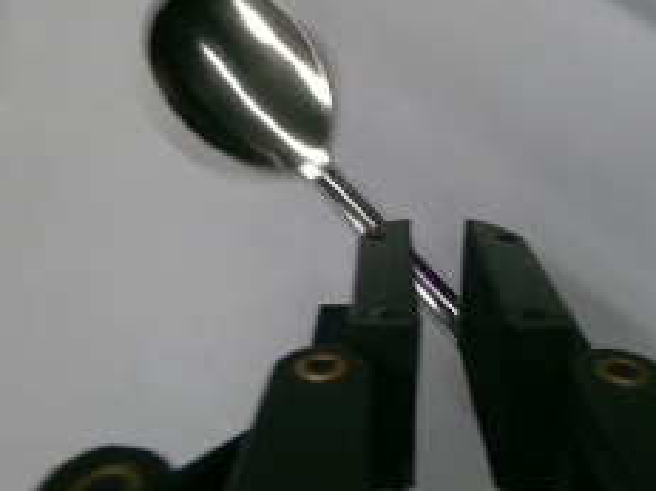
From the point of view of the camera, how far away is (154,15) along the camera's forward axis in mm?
132

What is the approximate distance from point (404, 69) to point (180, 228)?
6.3 cm

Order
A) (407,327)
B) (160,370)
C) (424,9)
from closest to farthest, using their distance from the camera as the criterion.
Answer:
(407,327)
(160,370)
(424,9)

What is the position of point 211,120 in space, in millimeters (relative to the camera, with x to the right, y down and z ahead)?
(-26, -28, 141)

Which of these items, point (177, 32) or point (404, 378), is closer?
point (404, 378)

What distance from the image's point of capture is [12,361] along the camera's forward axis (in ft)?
0.443

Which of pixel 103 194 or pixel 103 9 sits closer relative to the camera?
pixel 103 194

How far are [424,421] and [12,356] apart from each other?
0.288 feet

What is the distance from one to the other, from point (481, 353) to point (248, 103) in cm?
7.9

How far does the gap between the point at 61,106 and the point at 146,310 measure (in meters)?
0.061

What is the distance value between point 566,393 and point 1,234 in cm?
13.0

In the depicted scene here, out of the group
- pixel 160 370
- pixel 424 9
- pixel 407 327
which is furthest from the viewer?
pixel 424 9

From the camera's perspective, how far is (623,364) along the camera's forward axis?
0.067 metres

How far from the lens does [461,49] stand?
0.471ft

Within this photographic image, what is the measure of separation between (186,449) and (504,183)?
84 mm

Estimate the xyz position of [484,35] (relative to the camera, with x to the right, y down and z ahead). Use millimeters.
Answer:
(38, -50, 144)

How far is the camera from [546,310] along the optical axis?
0.074 m

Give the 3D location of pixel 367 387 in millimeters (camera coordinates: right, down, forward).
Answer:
(4, 15, 66)

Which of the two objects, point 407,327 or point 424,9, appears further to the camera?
point 424,9

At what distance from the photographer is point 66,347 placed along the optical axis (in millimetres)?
134

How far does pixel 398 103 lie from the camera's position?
141 mm

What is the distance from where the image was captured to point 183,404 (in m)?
0.125

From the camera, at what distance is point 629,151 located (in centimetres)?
12.7
